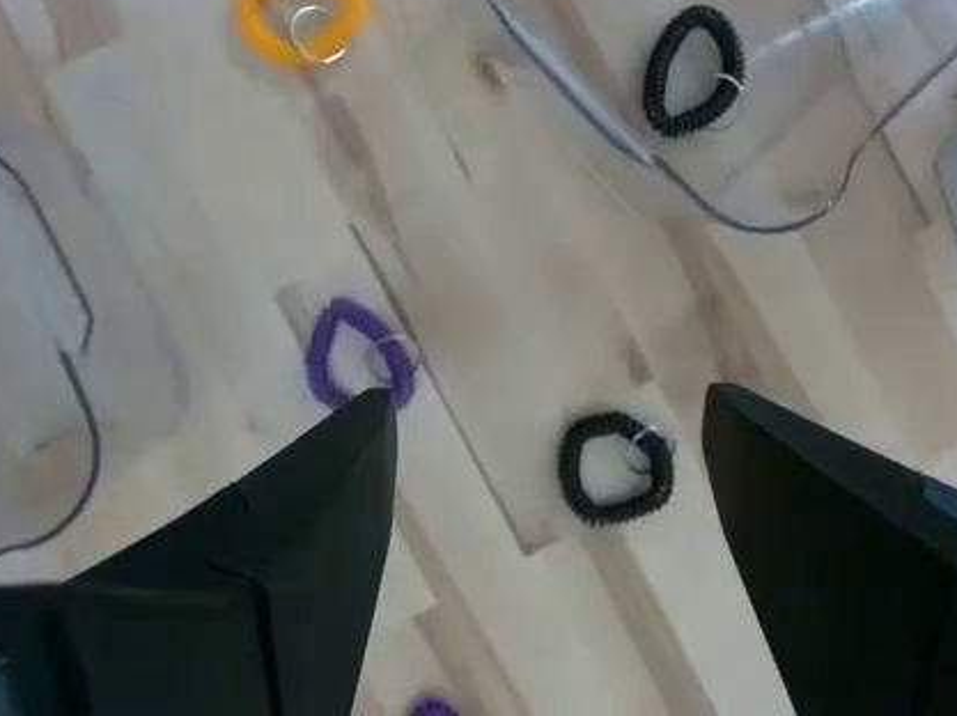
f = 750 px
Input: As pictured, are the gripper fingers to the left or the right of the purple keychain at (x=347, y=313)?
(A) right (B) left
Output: (A) right
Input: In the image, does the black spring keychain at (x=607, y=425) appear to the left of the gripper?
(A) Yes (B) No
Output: (B) No
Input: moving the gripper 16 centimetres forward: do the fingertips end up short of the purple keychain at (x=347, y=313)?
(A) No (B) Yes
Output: (B) Yes
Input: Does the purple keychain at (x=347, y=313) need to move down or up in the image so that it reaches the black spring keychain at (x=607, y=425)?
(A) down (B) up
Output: (A) down
